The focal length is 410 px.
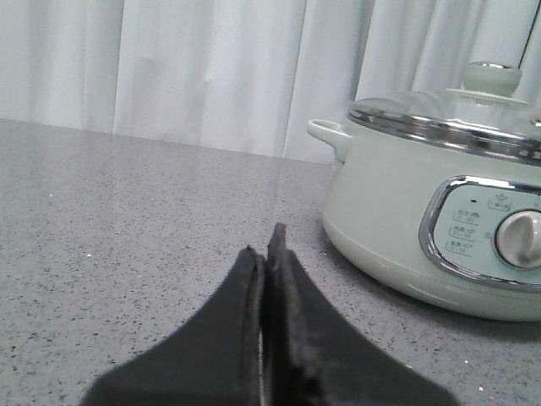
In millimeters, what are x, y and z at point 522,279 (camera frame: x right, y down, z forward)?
(171, 65, 284)

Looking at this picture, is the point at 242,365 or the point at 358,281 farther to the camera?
the point at 358,281

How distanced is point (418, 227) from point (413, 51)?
0.544 meters

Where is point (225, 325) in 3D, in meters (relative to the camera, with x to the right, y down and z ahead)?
(-0.008, 0.026, 0.077)

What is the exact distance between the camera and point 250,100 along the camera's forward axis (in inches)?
30.04

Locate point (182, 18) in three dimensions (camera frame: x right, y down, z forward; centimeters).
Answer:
(-15.2, -28.3, 71.2)

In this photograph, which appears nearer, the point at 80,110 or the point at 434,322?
the point at 434,322

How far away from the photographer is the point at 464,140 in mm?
285

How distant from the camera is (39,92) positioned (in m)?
0.741

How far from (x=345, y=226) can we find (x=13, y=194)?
343 millimetres

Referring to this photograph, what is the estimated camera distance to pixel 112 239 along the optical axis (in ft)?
1.211

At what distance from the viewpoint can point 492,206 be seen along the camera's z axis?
27.9 cm

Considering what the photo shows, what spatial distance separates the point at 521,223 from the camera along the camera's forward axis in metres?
0.273

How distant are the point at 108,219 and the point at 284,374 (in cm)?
37.2

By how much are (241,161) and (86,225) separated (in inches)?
14.28

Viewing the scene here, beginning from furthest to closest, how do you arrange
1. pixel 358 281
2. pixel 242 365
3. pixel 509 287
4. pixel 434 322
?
1. pixel 358 281
2. pixel 434 322
3. pixel 509 287
4. pixel 242 365

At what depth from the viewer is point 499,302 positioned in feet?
0.974

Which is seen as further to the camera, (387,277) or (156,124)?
(156,124)

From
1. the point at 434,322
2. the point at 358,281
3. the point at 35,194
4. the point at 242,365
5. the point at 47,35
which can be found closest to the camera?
the point at 242,365

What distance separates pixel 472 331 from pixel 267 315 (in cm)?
26.2

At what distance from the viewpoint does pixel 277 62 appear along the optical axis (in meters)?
0.738

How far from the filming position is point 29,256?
0.323 m
